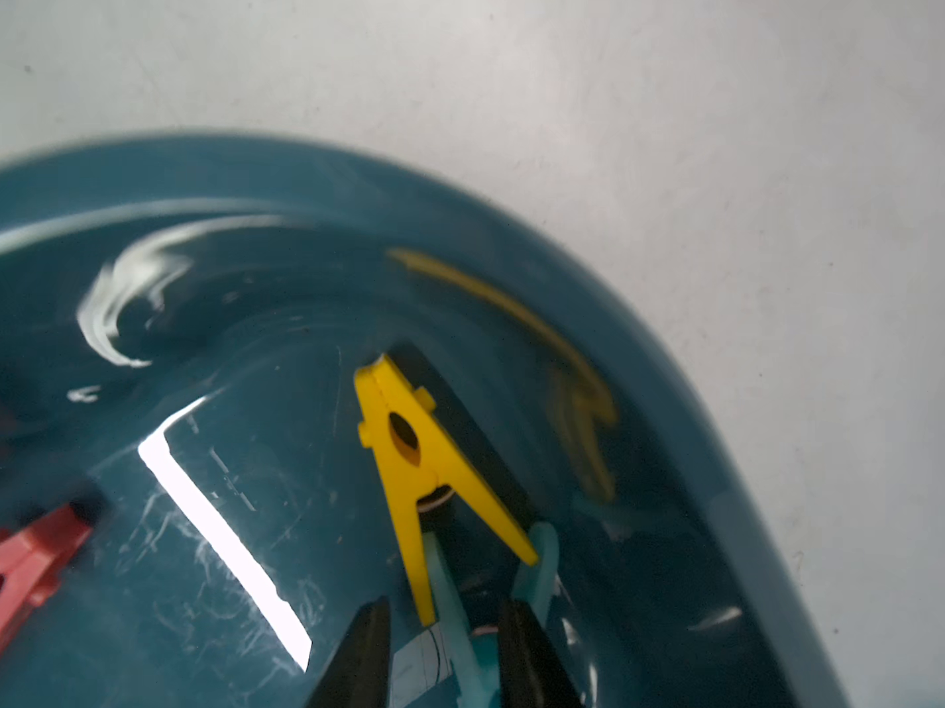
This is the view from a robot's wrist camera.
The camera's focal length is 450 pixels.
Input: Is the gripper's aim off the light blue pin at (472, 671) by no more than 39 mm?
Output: yes
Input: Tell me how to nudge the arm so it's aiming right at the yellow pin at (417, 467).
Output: 8 mm left and 27 mm up
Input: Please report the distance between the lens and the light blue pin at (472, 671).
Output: ~103 mm
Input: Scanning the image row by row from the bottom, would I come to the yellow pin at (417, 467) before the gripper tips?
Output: no
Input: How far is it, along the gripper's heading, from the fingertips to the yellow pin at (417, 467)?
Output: ~17 mm
